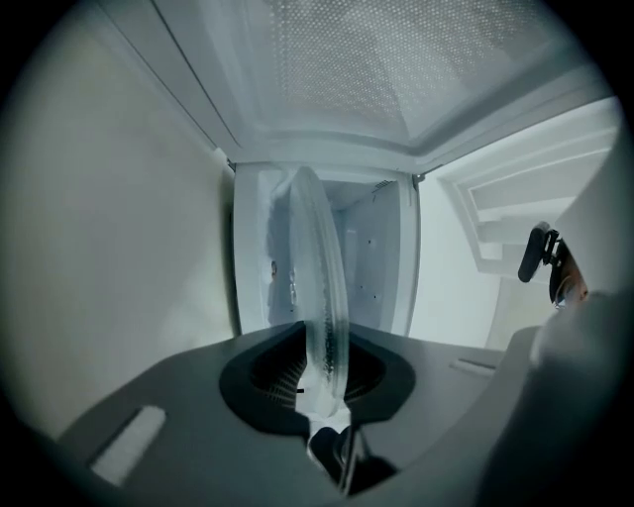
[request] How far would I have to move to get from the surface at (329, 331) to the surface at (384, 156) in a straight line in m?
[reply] 0.165 m
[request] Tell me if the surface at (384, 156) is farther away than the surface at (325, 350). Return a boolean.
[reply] True
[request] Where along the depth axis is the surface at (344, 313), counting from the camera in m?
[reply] 0.086 m
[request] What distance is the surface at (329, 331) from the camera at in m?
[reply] 0.086 m
